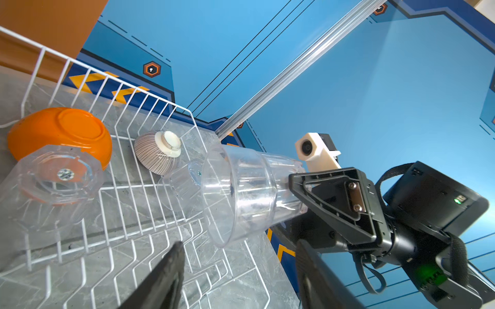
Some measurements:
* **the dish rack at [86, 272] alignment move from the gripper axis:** left 21.0cm, down 15.7cm
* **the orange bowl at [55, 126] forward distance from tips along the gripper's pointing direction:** 16.4cm
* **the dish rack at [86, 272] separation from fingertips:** 27.5cm
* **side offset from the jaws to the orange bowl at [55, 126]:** left 24.6cm
